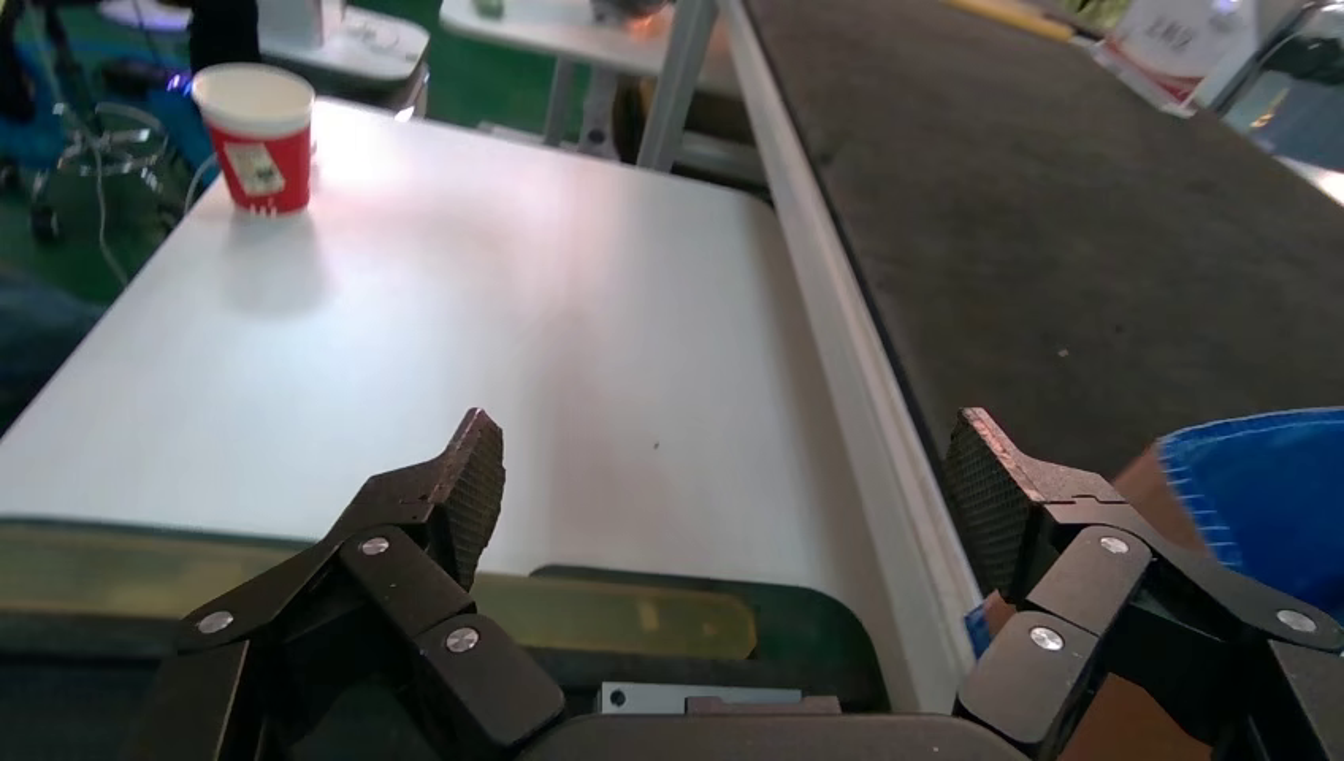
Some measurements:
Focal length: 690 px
(1) Along whichever side is longest, how long is the red paper cup? Give it in millimetres. Number only.
Solution: 123
(2) the depth at the white table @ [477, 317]? Give it in millimetres. Number only.
Solution: 585
(3) What distance is the red paper cup from the camera at? Give it in millimetres. Number only.
Solution: 546
